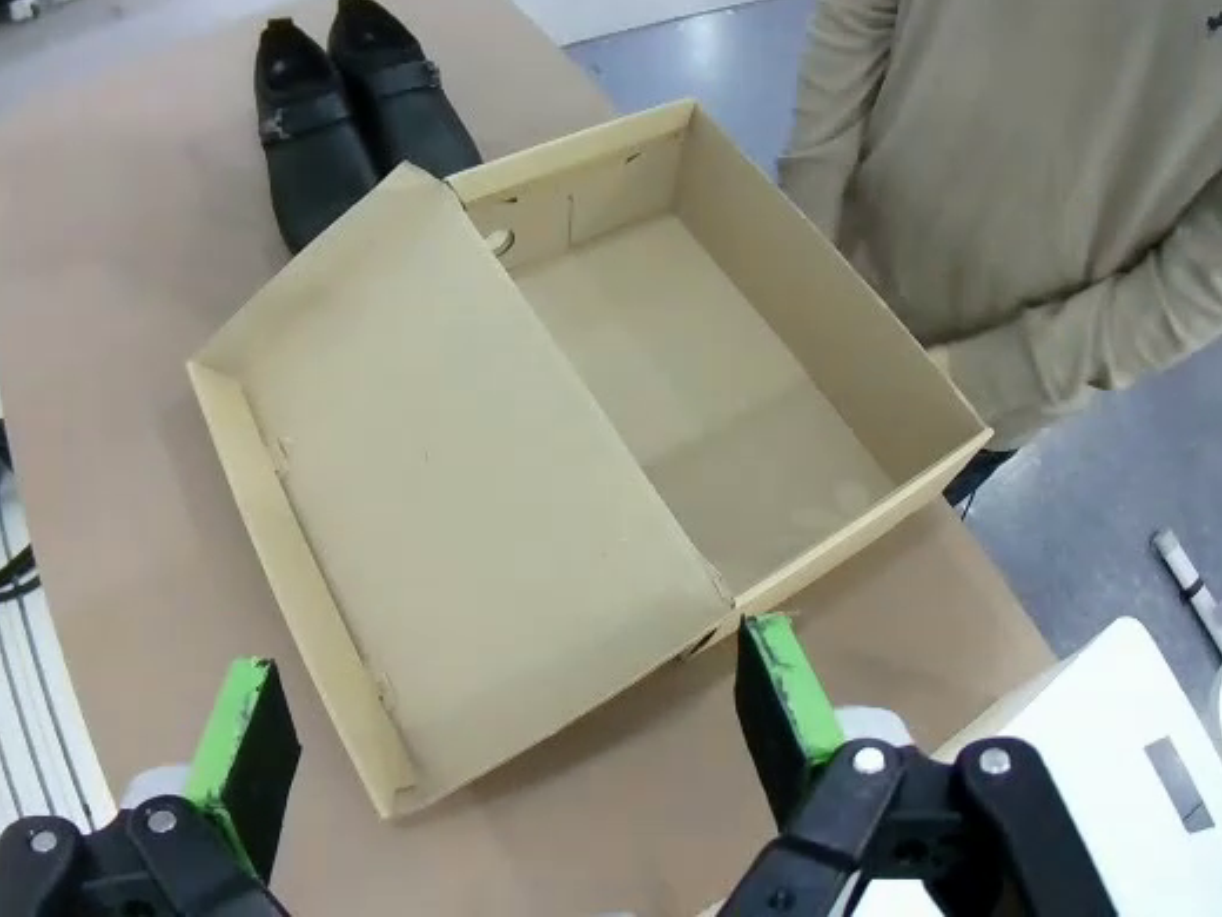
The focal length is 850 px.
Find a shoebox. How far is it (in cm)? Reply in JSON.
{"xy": [569, 405], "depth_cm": 47.2}
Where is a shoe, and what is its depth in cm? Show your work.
Location: (407, 118)
Endpoints: (354, 103), (436, 68)
Apparent size = √((436 - 354)² + (103 - 68)²) = 89 px
Physical size ≈ 7.5 cm
Depth = focal length · physical size / apparent size = 850 · 7.5 / 89 = 71.6 cm
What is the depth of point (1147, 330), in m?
0.506
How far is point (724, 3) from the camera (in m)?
2.567
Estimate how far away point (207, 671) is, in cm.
49.4
